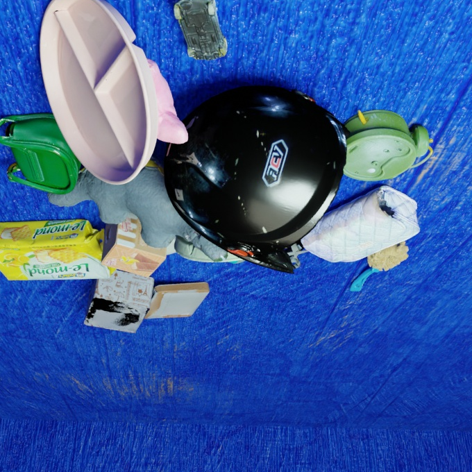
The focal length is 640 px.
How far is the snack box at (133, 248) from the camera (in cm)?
114.3
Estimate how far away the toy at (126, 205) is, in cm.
100.1
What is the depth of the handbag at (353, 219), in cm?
115.9
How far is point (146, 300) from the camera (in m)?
1.435
